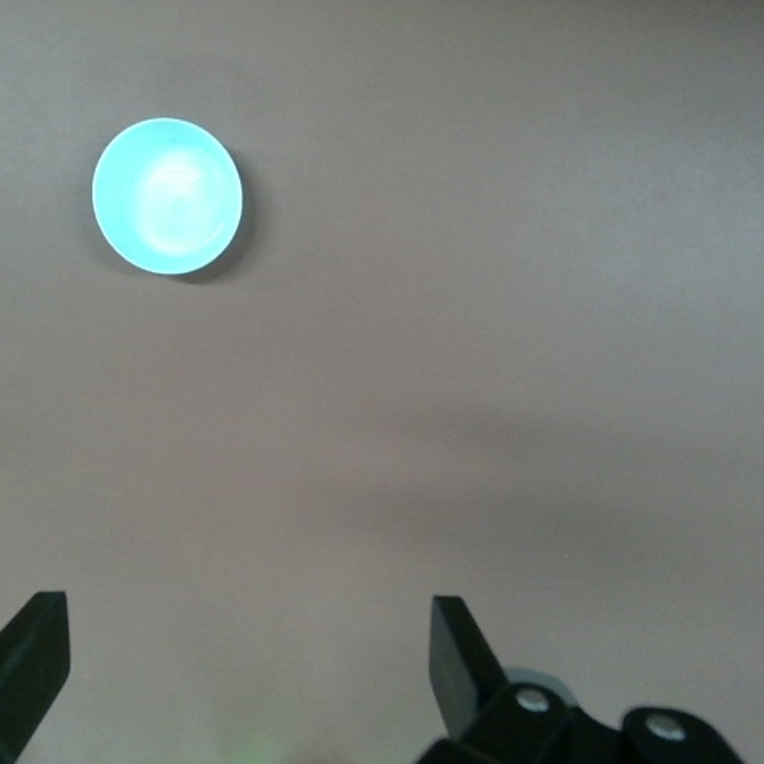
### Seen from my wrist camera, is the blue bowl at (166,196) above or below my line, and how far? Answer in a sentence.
The up/down offset of the blue bowl at (166,196) from the tool axis, in the gripper's own frame, is 177 mm up.

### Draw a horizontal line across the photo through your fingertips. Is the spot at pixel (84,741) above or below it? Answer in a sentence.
In the photo, the spot at pixel (84,741) is below the fingertips.

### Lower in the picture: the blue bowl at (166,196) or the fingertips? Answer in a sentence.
In the picture, the fingertips appear lower than the blue bowl at (166,196).

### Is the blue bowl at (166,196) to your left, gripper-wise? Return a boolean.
True

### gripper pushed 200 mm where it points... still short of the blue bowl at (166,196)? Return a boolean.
True

